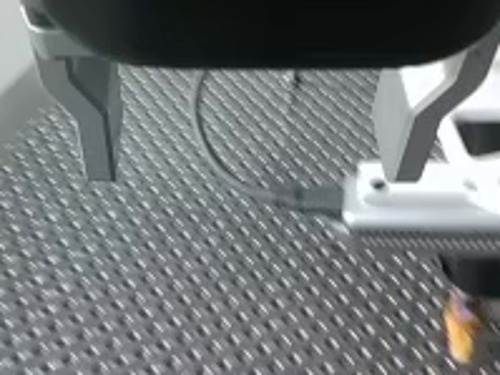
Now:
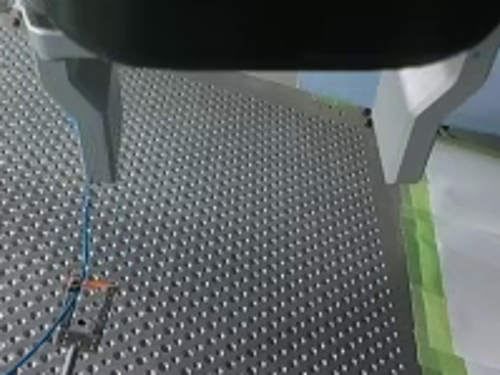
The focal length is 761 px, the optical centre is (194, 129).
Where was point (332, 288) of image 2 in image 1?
out of view
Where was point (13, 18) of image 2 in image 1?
hidden
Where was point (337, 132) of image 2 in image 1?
out of view
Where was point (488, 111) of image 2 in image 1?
out of view
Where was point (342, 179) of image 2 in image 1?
out of view
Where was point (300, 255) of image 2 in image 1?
out of view
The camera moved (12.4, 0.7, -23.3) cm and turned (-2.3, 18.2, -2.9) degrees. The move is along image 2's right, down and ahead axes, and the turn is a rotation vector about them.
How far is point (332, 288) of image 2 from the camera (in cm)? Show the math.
Match in image 1: out of view, so can't triangulate
Depth ~ 80.8 cm
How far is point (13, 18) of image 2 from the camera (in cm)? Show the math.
Match in image 1: hidden, so can't triangulate
Depth ~ 108.5 cm
